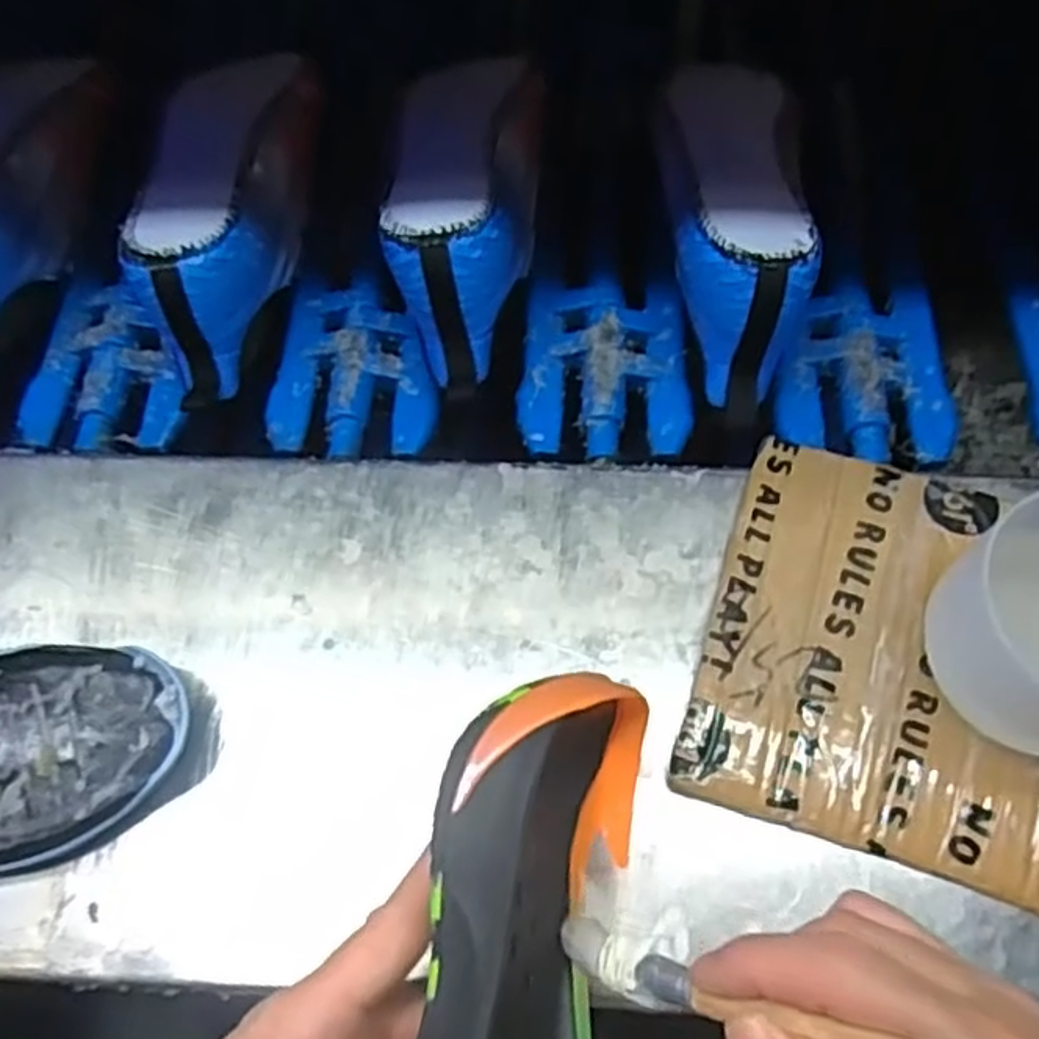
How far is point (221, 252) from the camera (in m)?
0.49
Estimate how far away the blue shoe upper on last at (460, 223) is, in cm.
51.4
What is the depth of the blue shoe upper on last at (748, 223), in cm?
50.2
